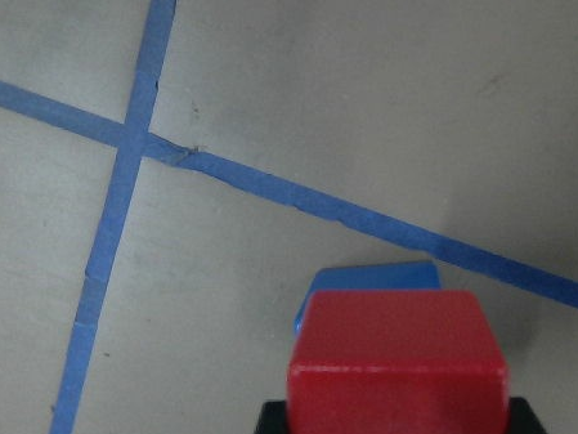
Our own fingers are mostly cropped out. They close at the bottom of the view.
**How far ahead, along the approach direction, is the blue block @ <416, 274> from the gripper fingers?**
About 6.9 cm

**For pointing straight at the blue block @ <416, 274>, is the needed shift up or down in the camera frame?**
Up

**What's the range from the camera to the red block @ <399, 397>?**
About 13.9 cm

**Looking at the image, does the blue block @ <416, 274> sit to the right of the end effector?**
Yes

